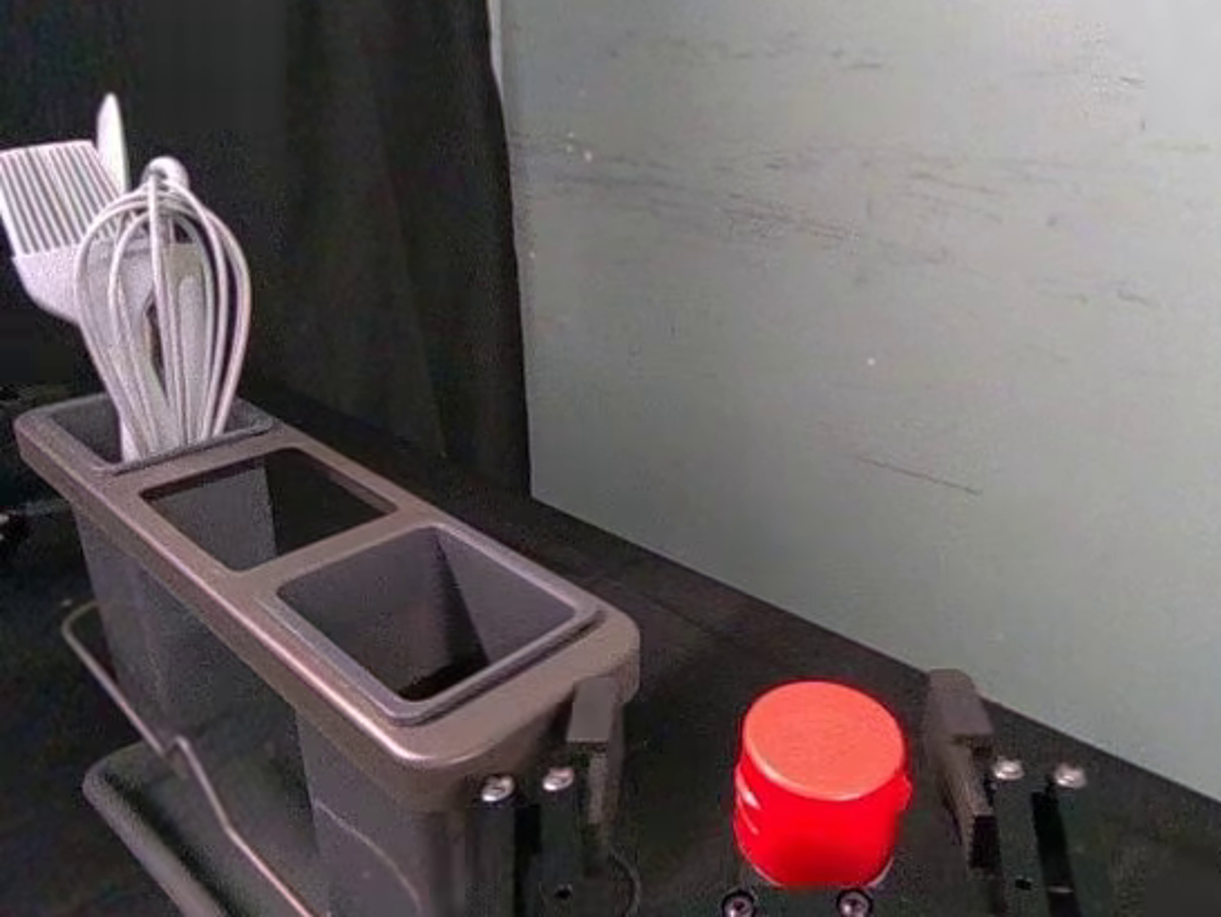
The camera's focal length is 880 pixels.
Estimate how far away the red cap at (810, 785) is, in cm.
15.4
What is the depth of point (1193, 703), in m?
0.66
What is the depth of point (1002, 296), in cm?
66.3
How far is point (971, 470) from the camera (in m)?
0.72
